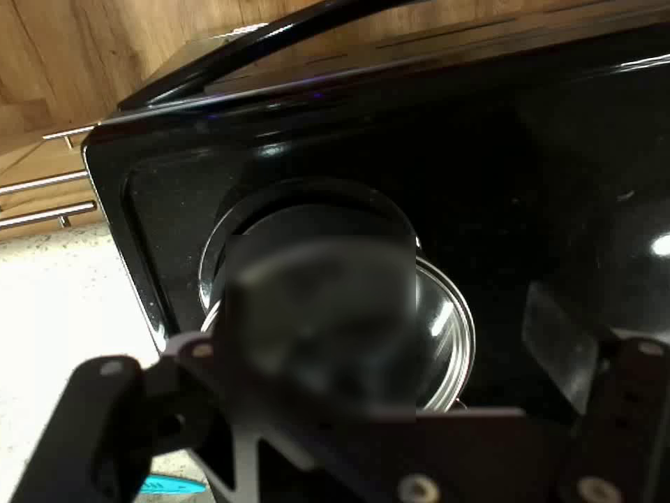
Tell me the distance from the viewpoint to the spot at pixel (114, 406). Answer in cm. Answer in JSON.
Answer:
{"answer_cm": 9.3}
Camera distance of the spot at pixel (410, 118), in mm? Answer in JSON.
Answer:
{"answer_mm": 382}
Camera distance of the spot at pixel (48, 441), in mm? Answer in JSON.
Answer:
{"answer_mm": 84}
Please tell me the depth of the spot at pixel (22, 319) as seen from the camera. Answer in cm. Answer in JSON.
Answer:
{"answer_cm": 46.0}
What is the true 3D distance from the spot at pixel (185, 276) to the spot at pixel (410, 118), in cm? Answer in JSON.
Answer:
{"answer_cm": 21.5}
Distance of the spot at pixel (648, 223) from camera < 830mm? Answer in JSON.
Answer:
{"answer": true}
